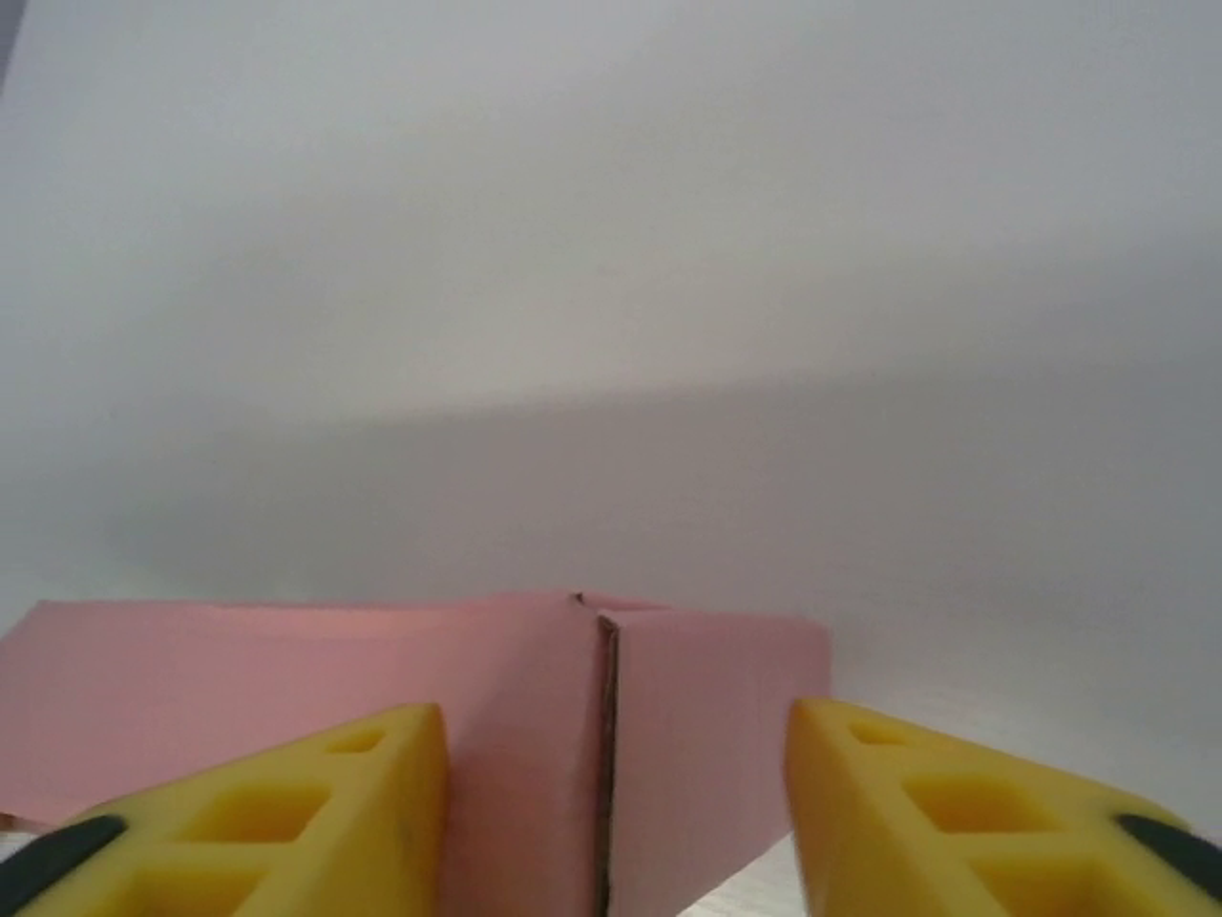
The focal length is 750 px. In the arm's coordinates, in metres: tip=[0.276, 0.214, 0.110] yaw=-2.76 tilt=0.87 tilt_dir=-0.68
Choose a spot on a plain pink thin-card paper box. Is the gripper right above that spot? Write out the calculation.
Plain pink thin-card paper box: at (617, 726)
Where the gripper would land: (623, 740)
Gap right in the picture ≈ 0.003 m
Gap up in the picture ≈ 0.002 m
Picture right, in the arm's axes = (cos(yaw), sin(yaw)) = (cos(-2.76), sin(-2.76)) = (-0.928, -0.372)
Picture up, in the arm's axes = (-sin(yaw), cos(yaw)) = (0.372, -0.928)
Move = gap right · picture right + gap up · picture up = 0.003 · (-0.928, -0.372) + 0.002 · (0.372, -0.928) = (-0.002, -0.003) m
New position = tip + move = (0.276, 0.214) + (-0.002, -0.003) = (0.274, 0.211) m
Length of the move = √((-0.002)² + (-0.003)²) = 0.004 m
Lined up (within 0.02 m)? 0.004 < 0.02, so yes
